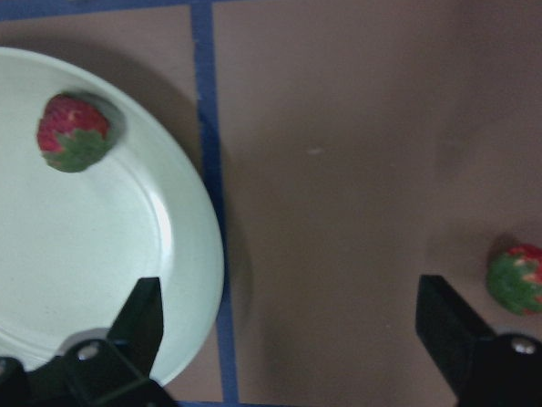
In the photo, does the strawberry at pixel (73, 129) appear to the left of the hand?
Yep
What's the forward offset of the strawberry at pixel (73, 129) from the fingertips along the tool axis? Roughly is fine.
About 1 inch.
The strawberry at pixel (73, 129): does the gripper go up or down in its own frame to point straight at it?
It's up in the gripper's frame.
